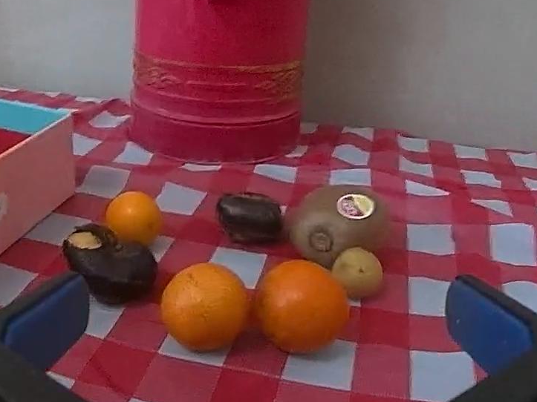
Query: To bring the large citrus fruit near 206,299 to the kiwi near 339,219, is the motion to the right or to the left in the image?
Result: Right
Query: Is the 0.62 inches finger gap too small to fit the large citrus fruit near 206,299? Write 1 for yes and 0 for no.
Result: 1
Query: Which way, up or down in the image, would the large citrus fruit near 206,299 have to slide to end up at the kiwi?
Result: Up
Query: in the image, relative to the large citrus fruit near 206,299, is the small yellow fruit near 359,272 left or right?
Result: Right
